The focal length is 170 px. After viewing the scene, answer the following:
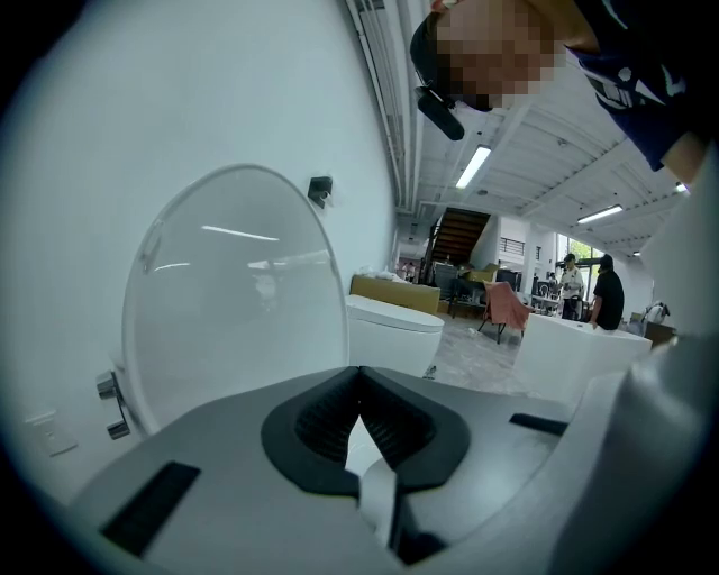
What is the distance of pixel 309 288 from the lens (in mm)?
305

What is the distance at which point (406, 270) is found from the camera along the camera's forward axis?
456.1 centimetres

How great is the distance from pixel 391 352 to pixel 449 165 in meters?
3.58

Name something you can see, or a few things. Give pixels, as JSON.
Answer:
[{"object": "lid", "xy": [224, 293]}]

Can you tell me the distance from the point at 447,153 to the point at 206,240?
11.952 ft

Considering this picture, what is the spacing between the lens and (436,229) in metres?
4.37

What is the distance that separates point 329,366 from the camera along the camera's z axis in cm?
33.5

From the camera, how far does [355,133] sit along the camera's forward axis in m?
1.13

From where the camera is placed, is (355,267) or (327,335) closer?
(327,335)

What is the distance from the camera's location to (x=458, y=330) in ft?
8.63

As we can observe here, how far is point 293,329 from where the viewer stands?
0.27 m

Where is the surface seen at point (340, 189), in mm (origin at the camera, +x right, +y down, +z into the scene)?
(-90, -496, 806)

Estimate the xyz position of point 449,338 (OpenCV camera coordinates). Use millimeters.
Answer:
(1302, 765, 2185)

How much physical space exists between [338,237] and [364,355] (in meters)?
0.85

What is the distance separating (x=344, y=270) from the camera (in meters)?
1.45

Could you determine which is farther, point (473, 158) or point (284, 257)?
point (473, 158)

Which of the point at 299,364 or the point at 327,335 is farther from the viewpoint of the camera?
the point at 327,335

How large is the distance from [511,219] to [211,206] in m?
5.74
